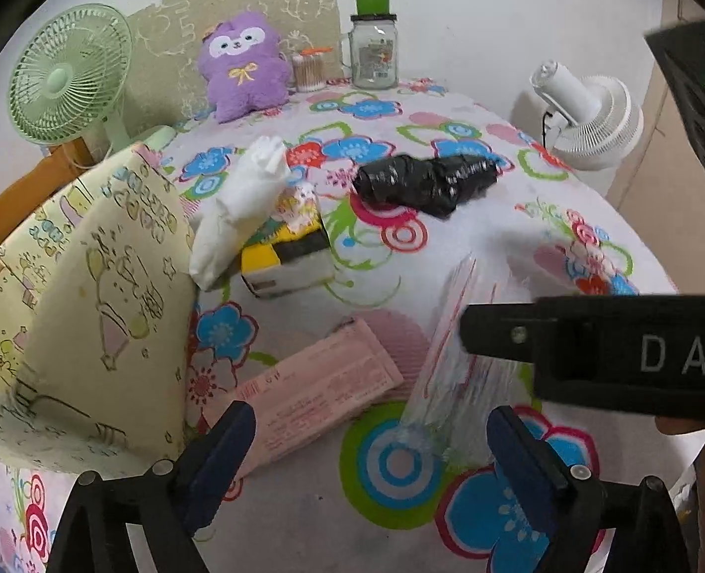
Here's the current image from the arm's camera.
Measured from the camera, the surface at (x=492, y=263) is 0.177 metres away.
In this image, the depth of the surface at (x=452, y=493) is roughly 0.101 metres.
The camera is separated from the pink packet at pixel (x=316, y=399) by 0.127 metres.
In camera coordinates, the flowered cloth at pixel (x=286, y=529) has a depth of 0.096 metres.
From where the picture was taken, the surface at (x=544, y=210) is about 0.211 metres away.
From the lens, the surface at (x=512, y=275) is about 0.170 metres away.
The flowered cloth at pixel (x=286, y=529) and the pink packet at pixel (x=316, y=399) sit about 0.061 metres from each other.
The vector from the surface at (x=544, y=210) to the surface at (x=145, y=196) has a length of 0.278 metres.
